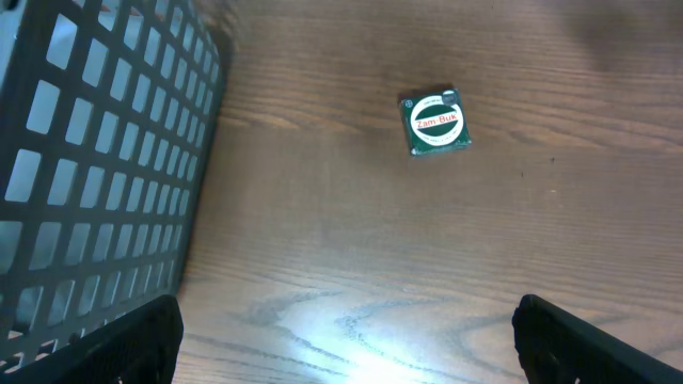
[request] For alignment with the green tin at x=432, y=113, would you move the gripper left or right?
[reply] right
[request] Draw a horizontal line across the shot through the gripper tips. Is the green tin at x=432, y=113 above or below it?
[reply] above
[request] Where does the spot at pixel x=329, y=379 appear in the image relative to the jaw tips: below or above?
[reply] below
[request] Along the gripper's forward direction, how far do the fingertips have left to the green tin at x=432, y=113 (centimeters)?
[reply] 30.5 cm
